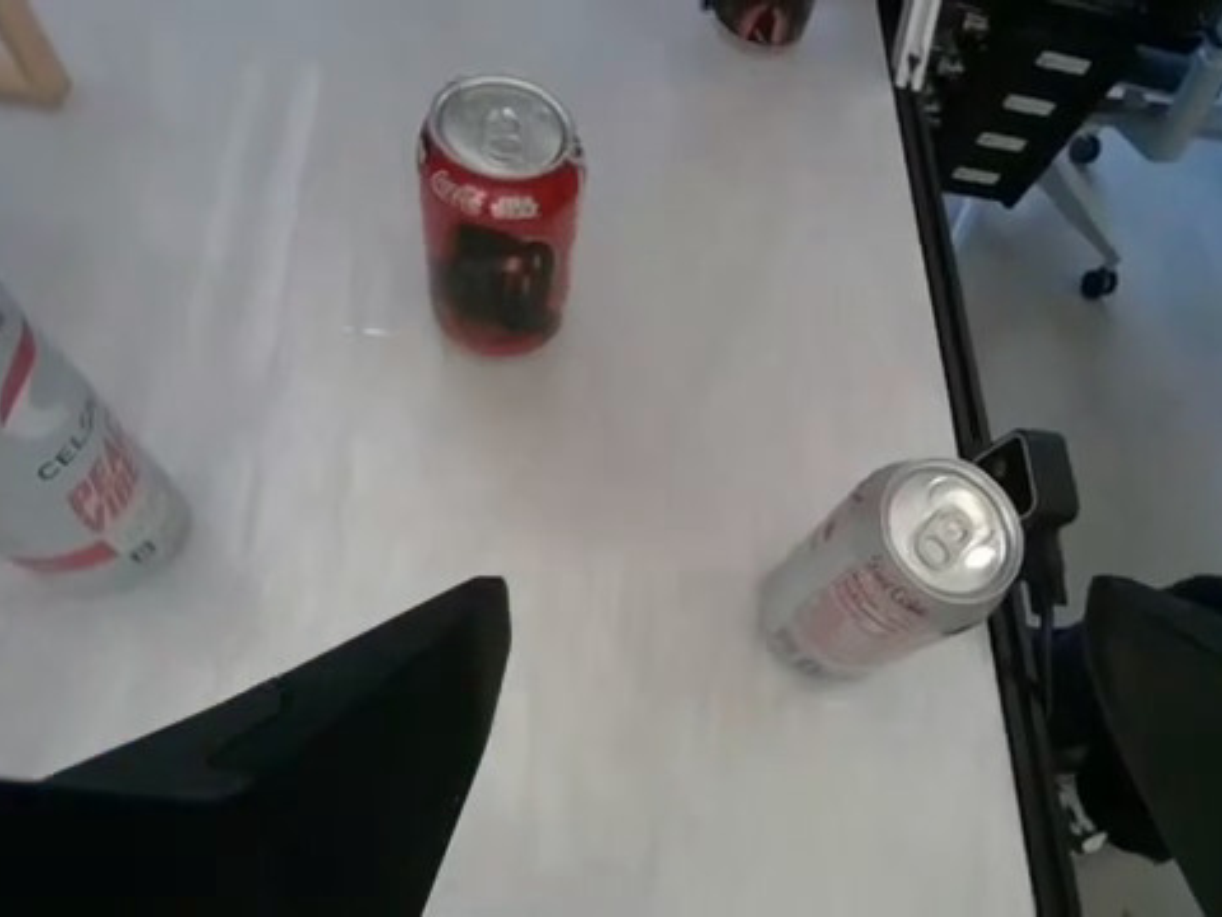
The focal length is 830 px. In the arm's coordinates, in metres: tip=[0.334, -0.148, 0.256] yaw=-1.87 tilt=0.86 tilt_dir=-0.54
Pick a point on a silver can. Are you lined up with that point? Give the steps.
Silver can: pixel (19, 459)
Spot straight below the gripper: (568, 801)
Error right in the image ≈ -0.174 m
Error up in the image ≈ 0.075 m
Image right, in the arm's axes = (cos(yaw), sin(yaw)) = (cos(-1.87), sin(-1.87)) = (-0.295, -0.956)
Image up, in the arm's axes = (-sin(yaw), cos(yaw)) = (0.956, -0.295)
Move = error right × image right + error up × image up = -0.174 × (-0.295, -0.956) + 0.075 × (0.956, -0.295) = (0.123, 0.144) m
Goal = tip + move = (0.334, -0.148) + (0.123, 0.144) = (0.457, -0.004) m
Length of the move = √(0.123² + 0.144²) = 0.189 m
Lined up (within 0.02 m)? 0.189 ≥ 0.02, so no
